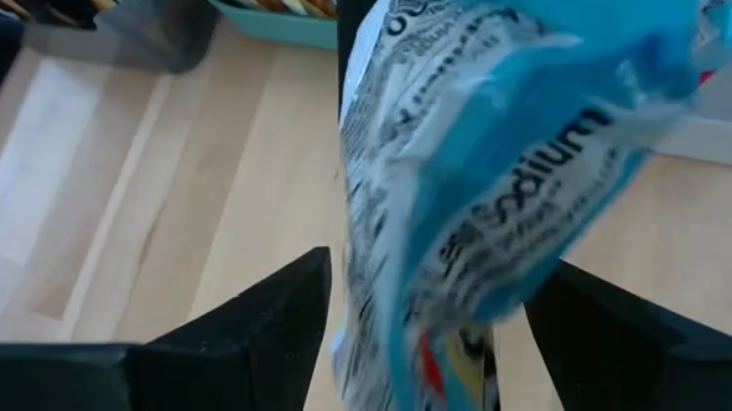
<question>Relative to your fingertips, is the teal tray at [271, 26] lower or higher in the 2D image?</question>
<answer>higher</answer>
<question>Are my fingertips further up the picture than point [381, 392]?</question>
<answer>yep</answer>
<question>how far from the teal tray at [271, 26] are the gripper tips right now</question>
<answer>about 9.2 in</answer>
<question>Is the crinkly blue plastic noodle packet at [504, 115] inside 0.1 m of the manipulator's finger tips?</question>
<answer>yep</answer>
